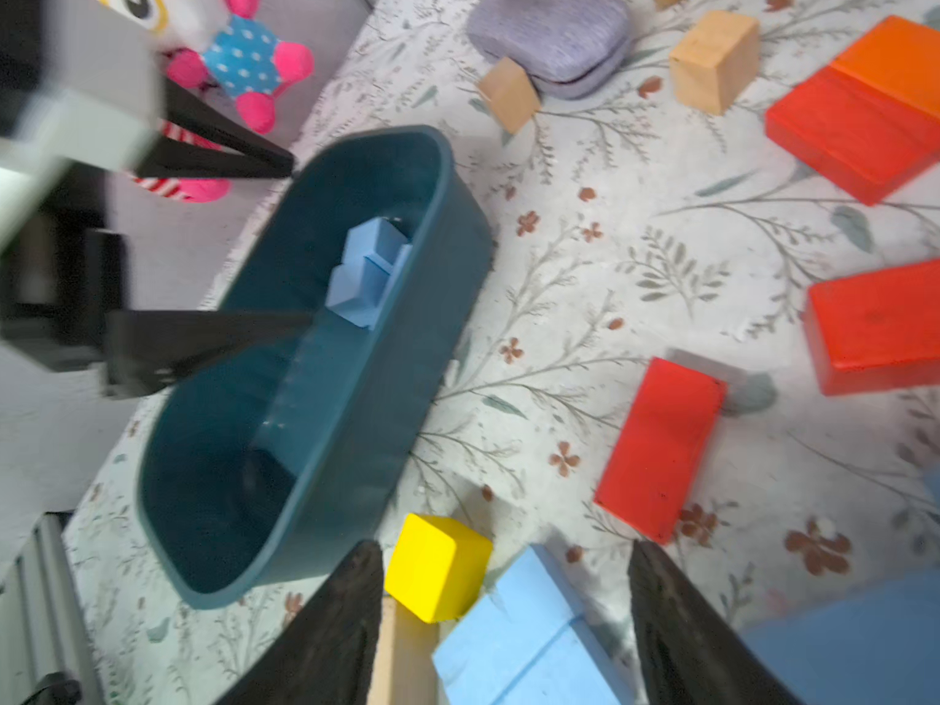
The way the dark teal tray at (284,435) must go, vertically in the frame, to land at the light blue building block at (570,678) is down.
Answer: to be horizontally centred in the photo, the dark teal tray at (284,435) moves right.
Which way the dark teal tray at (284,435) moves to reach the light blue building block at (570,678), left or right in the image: right.
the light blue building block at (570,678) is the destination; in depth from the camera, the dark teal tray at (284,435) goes closer
